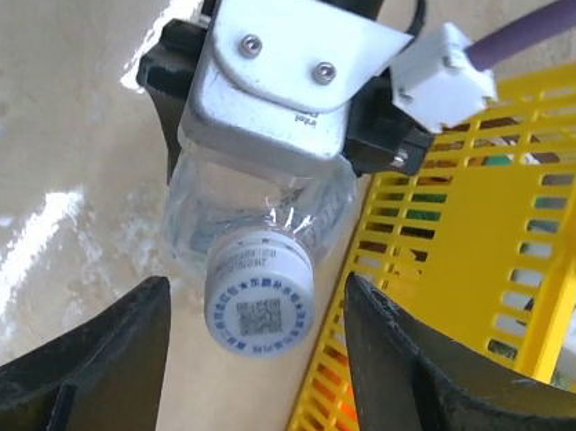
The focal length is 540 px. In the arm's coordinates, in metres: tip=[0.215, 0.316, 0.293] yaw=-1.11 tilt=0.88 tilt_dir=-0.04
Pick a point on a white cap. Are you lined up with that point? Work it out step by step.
White cap: at (259, 277)
Going straight down, the gripper lands at: (255, 288)
Gap right in the picture ≈ -0.005 m
Gap up in the picture ≈ 0.006 m
Picture right, in the arm's axes = (cos(yaw), sin(yaw)) = (cos(-1.11), sin(-1.11)) = (0.445, -0.896)
Picture up, in the arm's axes = (-sin(yaw), cos(yaw)) = (0.896, 0.445)
Move = gap right × picture right + gap up × picture up = -0.005 × (0.445, -0.896) + 0.006 × (0.896, 0.445) = (0.003, 0.007) m
New position = tip + move = (0.215, 0.316) + (0.003, 0.007) = (0.218, 0.323) m
Length of the move = √(0.003² + 0.007²) = 0.008 m
Lined up (within 0.02 m)? 0.008 < 0.02, so yes
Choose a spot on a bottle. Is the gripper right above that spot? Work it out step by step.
Bottle: at (247, 232)
Going straight down, the gripper lands at: (255, 288)
Gap right in the picture ≈ -0.001 m
Gap up in the picture ≈ 0.016 m
Picture right, in the arm's axes = (cos(yaw), sin(yaw)) = (cos(-1.11), sin(-1.11)) = (0.445, -0.896)
Picture up, in the arm's axes = (-sin(yaw), cos(yaw)) = (0.896, 0.445)
Move = gap right × picture right + gap up × picture up = -0.001 × (0.445, -0.896) + 0.016 × (0.896, 0.445) = (0.014, 0.008) m
New position = tip + move = (0.215, 0.316) + (0.014, 0.008) = (0.229, 0.324) m
Length of the move = √(0.014² + 0.008²) = 0.016 m
Lined up (within 0.02 m)? 0.016 < 0.02, so yes
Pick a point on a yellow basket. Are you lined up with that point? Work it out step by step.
Yellow basket: at (440, 236)
Going straight down, the gripper lands at: (255, 288)
Gap right in the picture ≈ 0.247 m
Gap up in the picture ≈ -0.026 m (measured in the arm's xy plane; from this camera angle, the point appears above the landing spot)
Picture right, in the arm's axes = (cos(yaw), sin(yaw)) = (cos(-1.11), sin(-1.11)) = (0.445, -0.896)
Picture up, in the arm's axes = (-sin(yaw), cos(yaw)) = (0.896, 0.445)
Move = gap right × picture right + gap up × picture up = 0.247 × (0.445, -0.896) + (-0.026) × (0.896, 0.445) = (0.087, -0.233) m
New position = tip + move = (0.215, 0.316) + (0.087, -0.233) = (0.302, 0.083) m
Length of the move = √(0.087² + (-0.233)²) = 0.249 m
Lined up (within 0.02 m)? 0.249 ≥ 0.02, so no
